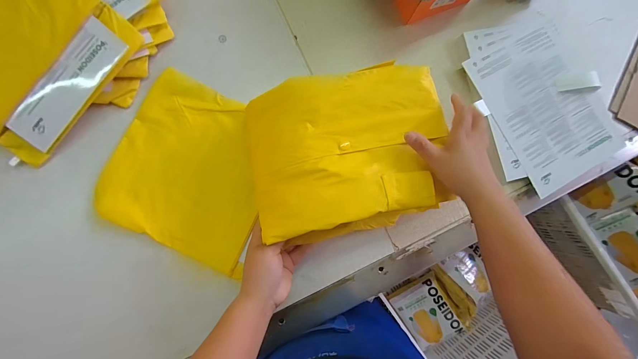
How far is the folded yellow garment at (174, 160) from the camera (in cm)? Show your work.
Edge pixels: (111, 155), (254, 220)
True size ~ 25.4 cm
Size in the image = sqrt((254 - 111)**2 + (220 - 155)**2) = 157 px
Focal length ~ 280 px
Depth = focal length * true size / size in the image = 280 * 25.4 / 157 = 45.3 cm
